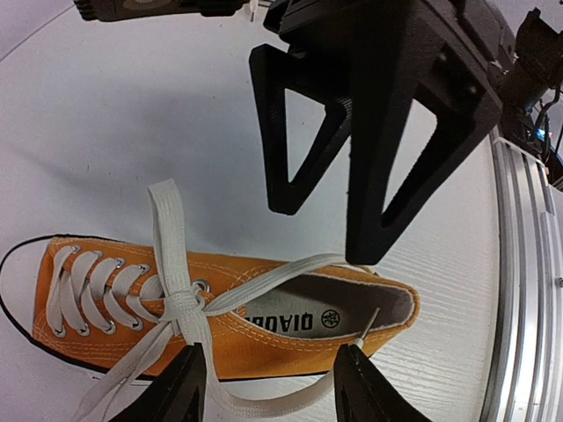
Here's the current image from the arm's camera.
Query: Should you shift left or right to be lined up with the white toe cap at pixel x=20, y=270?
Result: Left.
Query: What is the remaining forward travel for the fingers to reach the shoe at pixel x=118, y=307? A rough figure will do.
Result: 3 centimetres.
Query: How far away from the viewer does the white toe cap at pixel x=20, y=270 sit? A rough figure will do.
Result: 13 centimetres.
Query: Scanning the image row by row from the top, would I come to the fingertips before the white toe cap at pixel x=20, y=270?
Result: No.
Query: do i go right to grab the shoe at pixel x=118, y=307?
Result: No.
